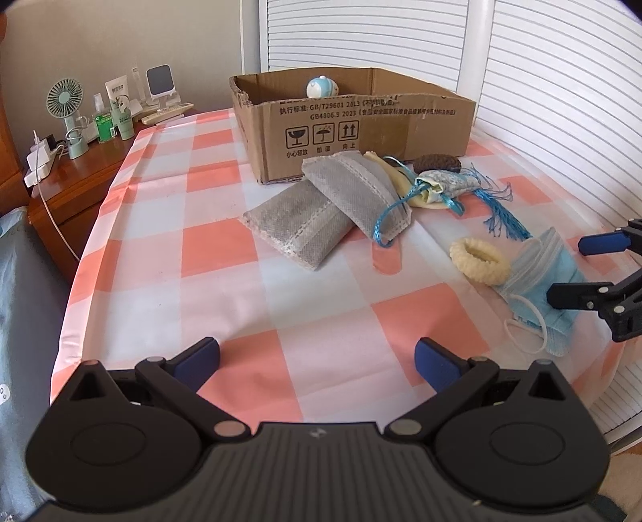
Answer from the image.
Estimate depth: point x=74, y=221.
About 0.444 m from the camera.
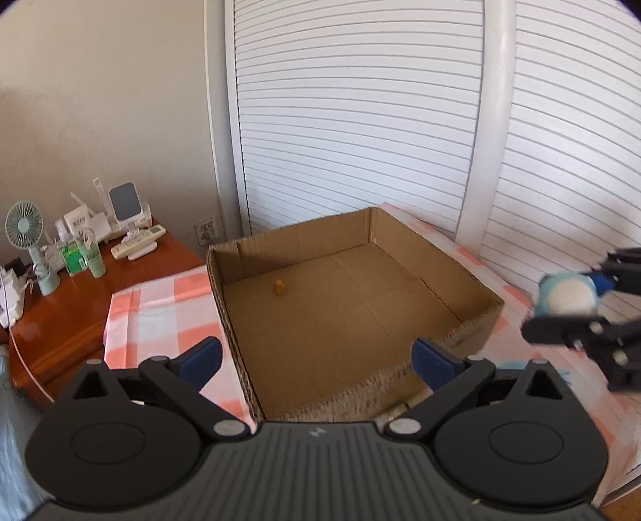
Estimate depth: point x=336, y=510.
About 0.038 m from the camera.
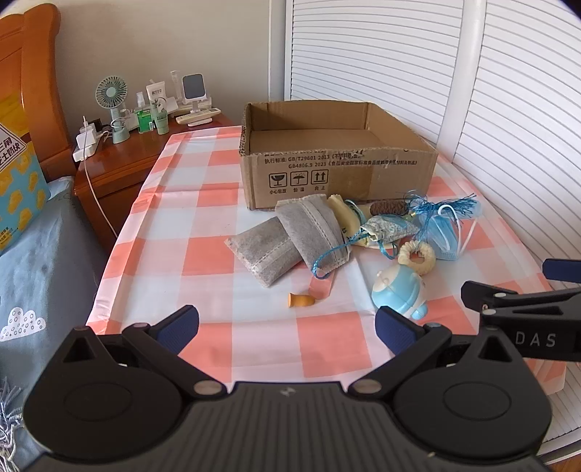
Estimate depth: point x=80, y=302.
About 0.422 m from the camera.
